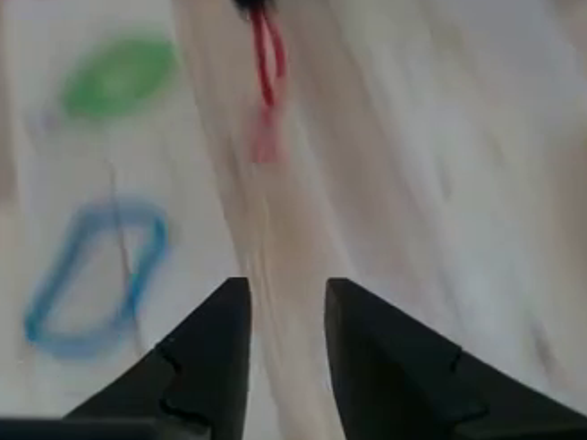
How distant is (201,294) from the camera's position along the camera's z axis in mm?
233

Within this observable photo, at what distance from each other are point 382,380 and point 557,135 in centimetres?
22.0

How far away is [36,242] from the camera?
0.239 m

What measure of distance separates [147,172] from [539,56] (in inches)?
7.42

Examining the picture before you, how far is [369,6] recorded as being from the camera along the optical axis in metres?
0.290

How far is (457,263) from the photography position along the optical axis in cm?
24.0

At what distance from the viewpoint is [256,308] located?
231 millimetres

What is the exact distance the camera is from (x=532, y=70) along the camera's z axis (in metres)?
0.276

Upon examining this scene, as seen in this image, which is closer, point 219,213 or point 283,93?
point 219,213

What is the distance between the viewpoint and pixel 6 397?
0.705 feet

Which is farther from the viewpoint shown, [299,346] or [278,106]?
[278,106]

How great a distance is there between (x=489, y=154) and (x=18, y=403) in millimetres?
218

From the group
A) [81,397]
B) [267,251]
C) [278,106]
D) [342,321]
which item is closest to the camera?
[342,321]

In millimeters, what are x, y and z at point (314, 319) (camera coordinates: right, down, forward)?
(7, 39, 230)

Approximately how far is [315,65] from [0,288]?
173 millimetres

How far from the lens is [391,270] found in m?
0.238

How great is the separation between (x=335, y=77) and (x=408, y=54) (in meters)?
0.037

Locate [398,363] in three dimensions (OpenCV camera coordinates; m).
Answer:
(0.012, 0.017, 0.073)

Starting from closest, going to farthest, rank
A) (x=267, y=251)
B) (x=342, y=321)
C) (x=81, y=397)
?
(x=342, y=321) → (x=81, y=397) → (x=267, y=251)

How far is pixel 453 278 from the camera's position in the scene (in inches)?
9.37

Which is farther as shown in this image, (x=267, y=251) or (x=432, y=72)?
(x=432, y=72)

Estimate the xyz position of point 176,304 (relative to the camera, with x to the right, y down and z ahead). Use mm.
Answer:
(-47, 34, 231)

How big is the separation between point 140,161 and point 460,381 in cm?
21.1
